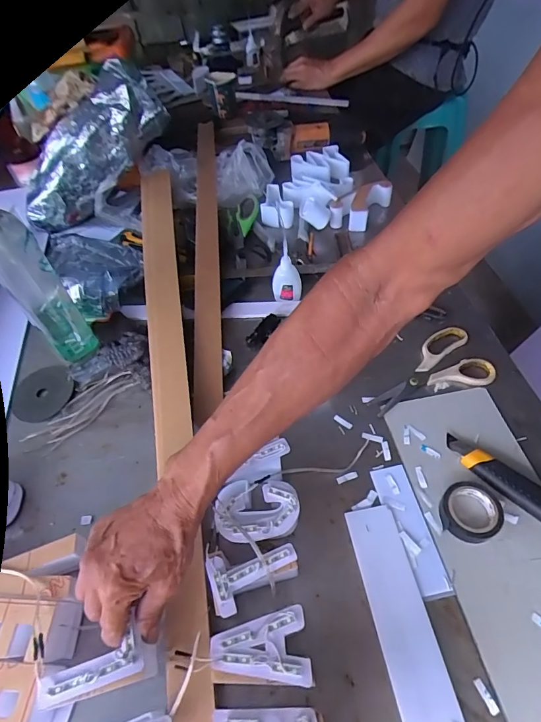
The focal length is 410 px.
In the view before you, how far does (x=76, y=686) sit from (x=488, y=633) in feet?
1.175

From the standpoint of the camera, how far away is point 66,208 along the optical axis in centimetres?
79.3

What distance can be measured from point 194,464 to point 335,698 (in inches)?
9.67

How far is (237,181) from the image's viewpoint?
812 mm

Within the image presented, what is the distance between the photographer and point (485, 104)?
4.074 ft

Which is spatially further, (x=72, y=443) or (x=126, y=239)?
(x=126, y=239)

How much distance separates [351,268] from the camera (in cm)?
31.6

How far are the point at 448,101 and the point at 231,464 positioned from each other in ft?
4.430

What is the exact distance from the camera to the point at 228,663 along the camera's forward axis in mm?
342

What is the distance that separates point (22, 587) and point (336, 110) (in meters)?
1.150

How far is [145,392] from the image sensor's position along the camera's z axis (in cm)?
57.6

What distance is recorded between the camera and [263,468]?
455 millimetres

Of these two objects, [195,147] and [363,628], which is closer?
[363,628]

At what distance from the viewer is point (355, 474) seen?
481mm

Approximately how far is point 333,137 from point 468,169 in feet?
2.768

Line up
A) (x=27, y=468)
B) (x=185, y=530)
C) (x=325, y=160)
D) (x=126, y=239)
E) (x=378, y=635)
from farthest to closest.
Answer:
1. (x=325, y=160)
2. (x=126, y=239)
3. (x=27, y=468)
4. (x=378, y=635)
5. (x=185, y=530)

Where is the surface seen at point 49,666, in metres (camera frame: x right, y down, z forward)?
(-0.206, 0.284, 0.380)

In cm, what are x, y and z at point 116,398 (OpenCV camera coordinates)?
(-21.7, 5.3, 57.5)

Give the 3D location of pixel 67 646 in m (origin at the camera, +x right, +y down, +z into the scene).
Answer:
(-0.193, 0.271, 0.388)

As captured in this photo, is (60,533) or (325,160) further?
(325,160)

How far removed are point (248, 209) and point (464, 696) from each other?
76.9 cm

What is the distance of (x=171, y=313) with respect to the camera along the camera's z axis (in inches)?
23.80

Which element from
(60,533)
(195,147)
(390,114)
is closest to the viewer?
(60,533)
